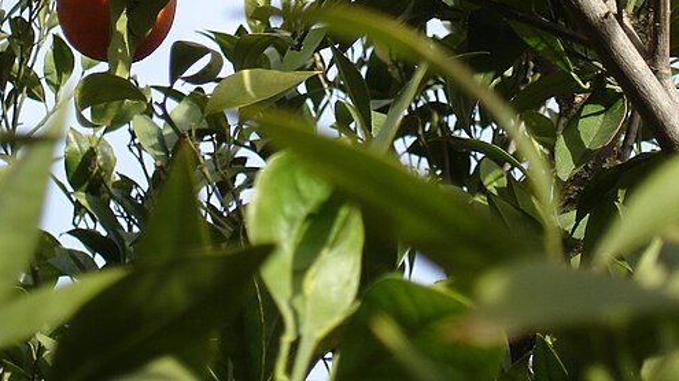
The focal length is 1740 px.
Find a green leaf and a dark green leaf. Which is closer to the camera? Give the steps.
Green leaf: at (630, 299), depth ~ 35.5 cm
Dark green leaf: at (403, 199), depth ~ 39.8 cm
Comparison: 35.5 < 39.8
Answer: green leaf
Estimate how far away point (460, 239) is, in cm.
39.8
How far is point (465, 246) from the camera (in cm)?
39.8
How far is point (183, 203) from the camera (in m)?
0.476
